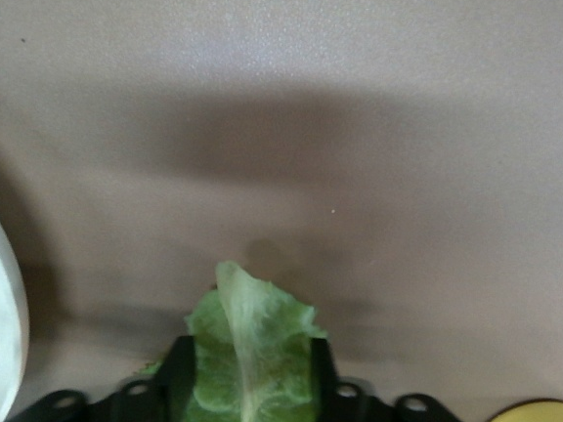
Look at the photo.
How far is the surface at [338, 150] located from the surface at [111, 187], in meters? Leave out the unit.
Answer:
0.089
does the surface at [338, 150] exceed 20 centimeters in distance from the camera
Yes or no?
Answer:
No
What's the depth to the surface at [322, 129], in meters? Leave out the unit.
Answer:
0.140
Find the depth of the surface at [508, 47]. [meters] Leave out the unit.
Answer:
0.130
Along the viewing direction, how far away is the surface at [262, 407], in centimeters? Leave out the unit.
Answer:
15.7
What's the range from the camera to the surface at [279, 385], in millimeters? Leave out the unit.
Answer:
153
